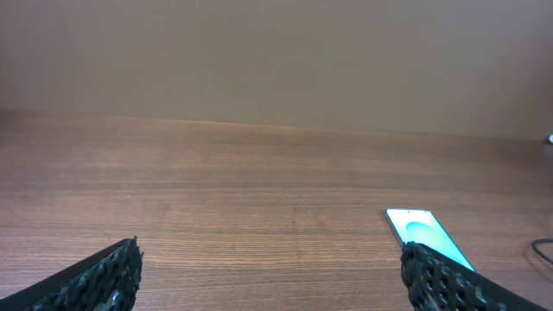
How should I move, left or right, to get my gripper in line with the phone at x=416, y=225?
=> For the phone at x=416, y=225, it's right.
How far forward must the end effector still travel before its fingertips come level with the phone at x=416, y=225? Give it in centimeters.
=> Estimated 22.4 cm.
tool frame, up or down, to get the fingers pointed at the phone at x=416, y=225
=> Move down.
